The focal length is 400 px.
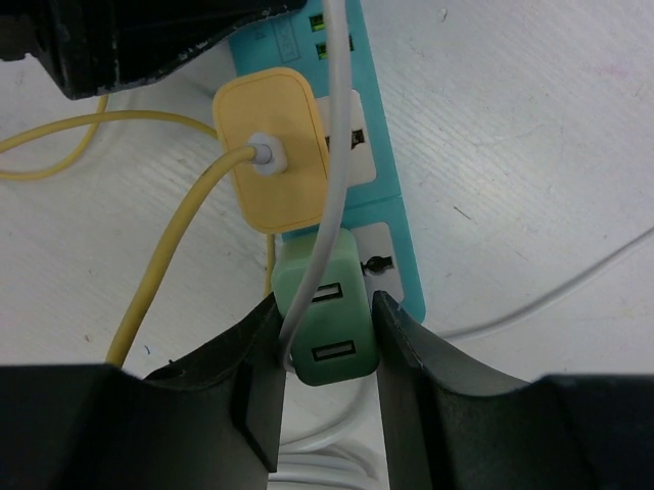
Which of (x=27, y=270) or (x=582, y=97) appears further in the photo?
(x=27, y=270)

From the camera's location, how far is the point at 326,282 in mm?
119

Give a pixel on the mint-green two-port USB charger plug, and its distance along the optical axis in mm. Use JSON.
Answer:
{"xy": [332, 352], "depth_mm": 124}

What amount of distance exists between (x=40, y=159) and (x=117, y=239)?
1.93 inches

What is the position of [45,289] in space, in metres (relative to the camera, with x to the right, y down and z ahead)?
(-0.145, 0.019, 0.198)

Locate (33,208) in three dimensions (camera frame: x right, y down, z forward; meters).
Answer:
(-0.143, -0.020, 0.189)

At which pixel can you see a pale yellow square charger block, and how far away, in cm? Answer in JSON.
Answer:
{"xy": [276, 153], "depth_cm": 12.2}

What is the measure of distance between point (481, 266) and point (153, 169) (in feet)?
0.515

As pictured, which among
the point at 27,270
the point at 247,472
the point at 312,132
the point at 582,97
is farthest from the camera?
the point at 27,270

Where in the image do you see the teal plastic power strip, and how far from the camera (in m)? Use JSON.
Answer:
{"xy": [393, 214], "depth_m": 0.152}

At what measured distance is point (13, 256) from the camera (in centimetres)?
19.5

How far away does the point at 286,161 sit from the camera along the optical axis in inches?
4.94

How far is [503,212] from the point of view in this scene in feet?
0.590

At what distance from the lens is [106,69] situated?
0.086 m

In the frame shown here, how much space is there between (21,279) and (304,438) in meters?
0.164

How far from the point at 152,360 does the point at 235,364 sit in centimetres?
15.1

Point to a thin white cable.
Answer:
[342,123]

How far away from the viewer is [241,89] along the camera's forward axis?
12.1 centimetres

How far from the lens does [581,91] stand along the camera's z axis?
0.167 meters

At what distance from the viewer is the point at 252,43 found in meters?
0.140

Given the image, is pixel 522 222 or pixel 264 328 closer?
pixel 264 328
